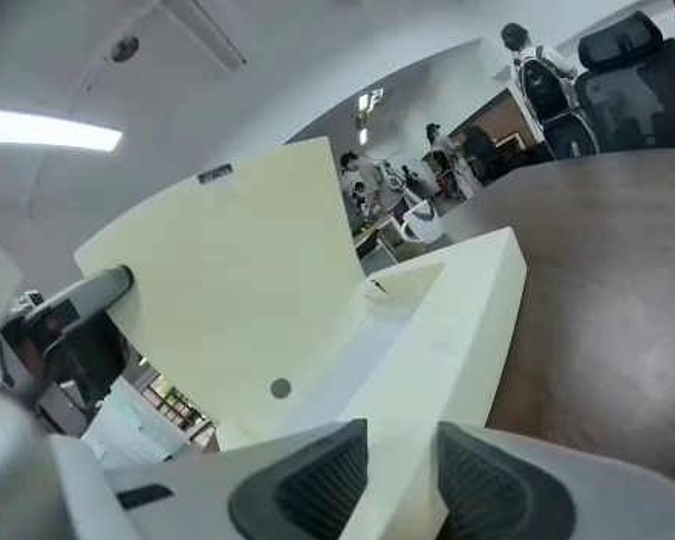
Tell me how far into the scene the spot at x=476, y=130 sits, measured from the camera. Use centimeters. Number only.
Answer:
253.7
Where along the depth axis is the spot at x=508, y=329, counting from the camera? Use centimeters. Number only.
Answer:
13.5
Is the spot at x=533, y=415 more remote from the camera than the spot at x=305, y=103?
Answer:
No.
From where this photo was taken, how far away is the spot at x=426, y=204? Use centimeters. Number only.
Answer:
51.2
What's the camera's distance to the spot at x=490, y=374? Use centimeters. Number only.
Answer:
11.4
